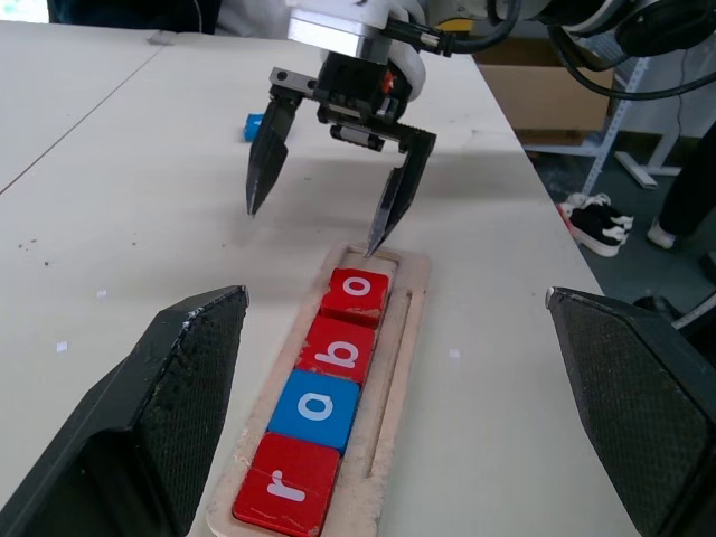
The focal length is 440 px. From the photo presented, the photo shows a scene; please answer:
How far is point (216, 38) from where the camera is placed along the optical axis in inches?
21.68

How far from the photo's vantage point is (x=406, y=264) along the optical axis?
9.99 inches

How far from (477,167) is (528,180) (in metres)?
0.04

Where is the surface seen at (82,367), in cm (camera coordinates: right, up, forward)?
(-11.8, -4.1, 18.7)

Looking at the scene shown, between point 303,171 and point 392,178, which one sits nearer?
point 392,178

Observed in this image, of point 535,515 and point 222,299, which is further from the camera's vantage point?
point 535,515

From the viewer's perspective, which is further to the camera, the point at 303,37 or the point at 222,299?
the point at 303,37

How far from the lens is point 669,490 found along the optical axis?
63 millimetres

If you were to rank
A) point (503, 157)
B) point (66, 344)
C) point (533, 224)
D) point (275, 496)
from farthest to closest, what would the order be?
point (503, 157) → point (533, 224) → point (66, 344) → point (275, 496)

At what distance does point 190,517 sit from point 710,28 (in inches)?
14.38

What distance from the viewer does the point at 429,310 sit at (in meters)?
0.23

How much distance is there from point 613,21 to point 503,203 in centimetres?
12.9

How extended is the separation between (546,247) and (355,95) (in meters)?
0.15

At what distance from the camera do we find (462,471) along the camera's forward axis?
0.556 feet

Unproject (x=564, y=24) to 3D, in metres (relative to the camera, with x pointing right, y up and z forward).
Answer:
(0.132, 0.158, 0.276)

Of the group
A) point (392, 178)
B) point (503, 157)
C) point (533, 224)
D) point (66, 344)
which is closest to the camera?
point (66, 344)

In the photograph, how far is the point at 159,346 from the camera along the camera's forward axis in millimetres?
69

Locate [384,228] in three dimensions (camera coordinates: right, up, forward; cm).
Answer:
(1.5, 2.4, 24.4)

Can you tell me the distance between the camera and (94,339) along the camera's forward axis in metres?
0.20

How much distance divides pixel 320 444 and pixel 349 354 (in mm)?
43

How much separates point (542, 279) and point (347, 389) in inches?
5.64

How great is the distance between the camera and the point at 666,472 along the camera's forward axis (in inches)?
2.52

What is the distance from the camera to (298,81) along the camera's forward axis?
250 mm
